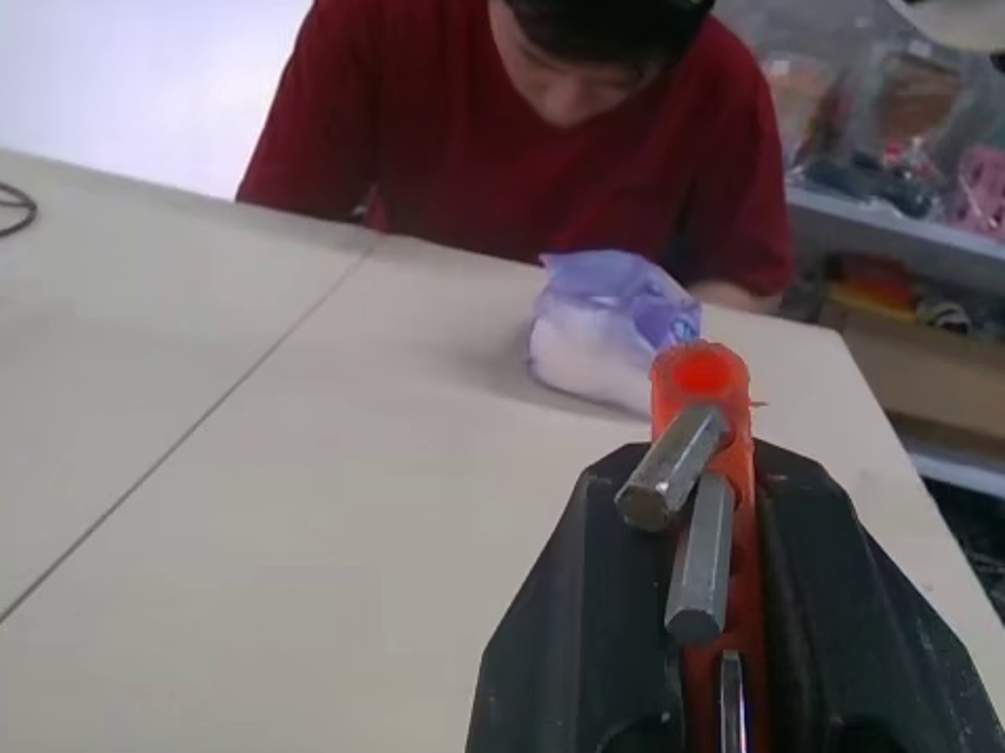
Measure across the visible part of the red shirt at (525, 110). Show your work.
Real size ≈ 50.0 cm
Opposite edges: (290, 59), (781, 166)
Apparent size = sqrt((781 - 290)^2 + (166 - 59)^2) = 503 px
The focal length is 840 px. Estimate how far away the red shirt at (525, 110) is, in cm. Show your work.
Depth = focal length * real size / apparent size = 840 * 50.0 / 503 = 83.5 cm
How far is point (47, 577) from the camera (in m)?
0.284
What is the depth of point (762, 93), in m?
0.841
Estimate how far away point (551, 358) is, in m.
0.482
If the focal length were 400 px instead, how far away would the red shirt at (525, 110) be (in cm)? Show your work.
Depth = focal length * real size / apparent size = 400 * 50.0 / 503 = 39.8 cm
